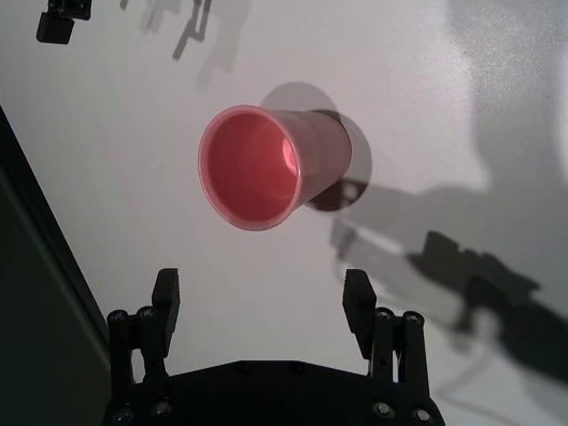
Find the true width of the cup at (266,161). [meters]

0.059

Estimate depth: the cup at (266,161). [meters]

0.288

